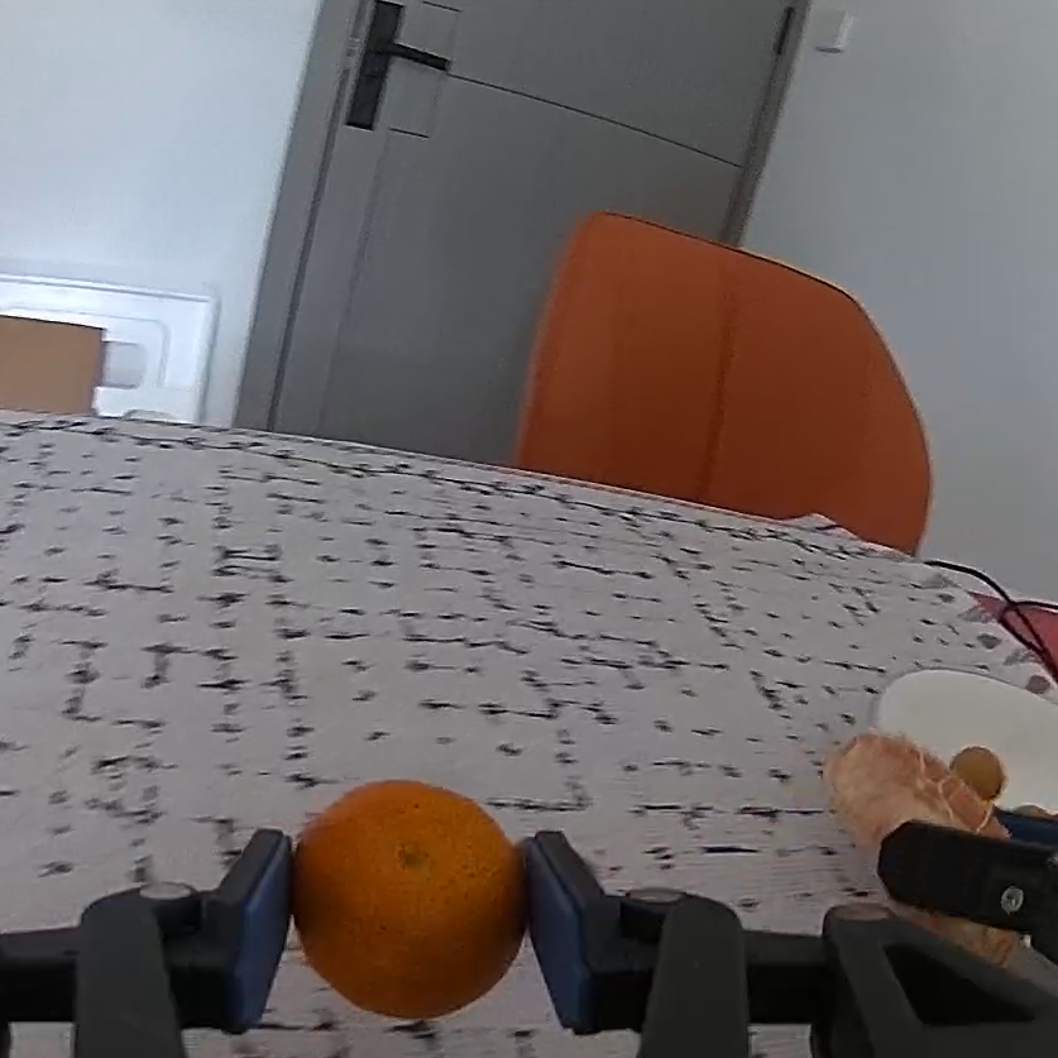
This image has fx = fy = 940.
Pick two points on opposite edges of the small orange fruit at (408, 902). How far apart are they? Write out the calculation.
Actual size ≈ 3.7 cm
Endpoints: (408, 783), (408, 1019)
Apparent size = 1019 − 783 = 236 px
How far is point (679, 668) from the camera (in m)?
0.376
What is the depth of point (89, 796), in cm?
23.7
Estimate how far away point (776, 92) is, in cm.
153.7
